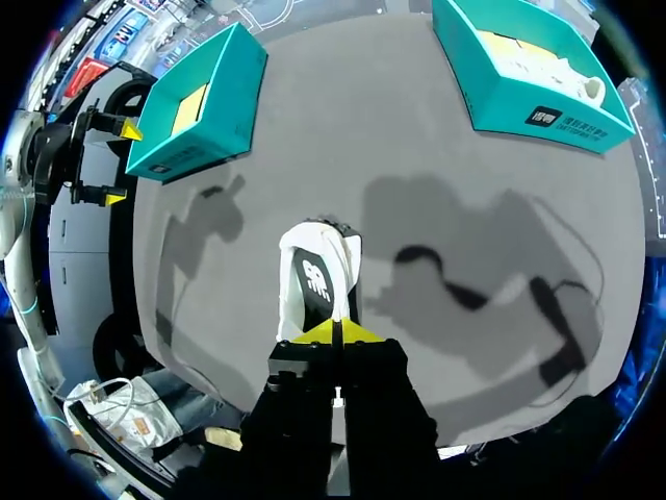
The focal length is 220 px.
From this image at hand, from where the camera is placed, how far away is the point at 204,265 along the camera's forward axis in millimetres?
422

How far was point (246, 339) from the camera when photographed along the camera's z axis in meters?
0.386

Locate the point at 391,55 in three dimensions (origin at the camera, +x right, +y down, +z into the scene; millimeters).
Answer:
(105, -358, 310)

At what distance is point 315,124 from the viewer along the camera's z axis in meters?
0.351

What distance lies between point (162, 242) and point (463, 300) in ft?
2.346

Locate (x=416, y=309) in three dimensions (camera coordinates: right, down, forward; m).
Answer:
(0.116, 0.102, 0.298)

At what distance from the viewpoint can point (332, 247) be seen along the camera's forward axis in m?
0.248

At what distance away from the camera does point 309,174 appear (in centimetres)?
35.2

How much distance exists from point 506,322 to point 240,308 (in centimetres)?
47.3

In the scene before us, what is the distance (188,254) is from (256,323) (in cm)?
24.4

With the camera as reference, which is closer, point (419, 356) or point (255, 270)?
point (419, 356)

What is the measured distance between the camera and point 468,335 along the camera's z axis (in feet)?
0.892

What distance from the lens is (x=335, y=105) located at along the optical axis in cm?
34.1

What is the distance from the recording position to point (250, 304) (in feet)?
1.253

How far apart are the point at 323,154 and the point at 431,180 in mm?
177

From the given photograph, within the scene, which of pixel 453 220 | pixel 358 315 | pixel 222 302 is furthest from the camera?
pixel 222 302

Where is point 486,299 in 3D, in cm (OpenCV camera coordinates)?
(22.1, 8.9, 26.7)

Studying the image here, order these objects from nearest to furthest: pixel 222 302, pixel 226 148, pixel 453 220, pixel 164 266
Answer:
pixel 453 220 < pixel 226 148 < pixel 222 302 < pixel 164 266

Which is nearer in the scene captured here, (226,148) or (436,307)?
(436,307)

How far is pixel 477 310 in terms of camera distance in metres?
0.271

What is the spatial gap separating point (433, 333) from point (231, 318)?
0.378 meters

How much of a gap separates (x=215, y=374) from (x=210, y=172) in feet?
1.611

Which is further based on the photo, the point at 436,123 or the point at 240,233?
the point at 240,233
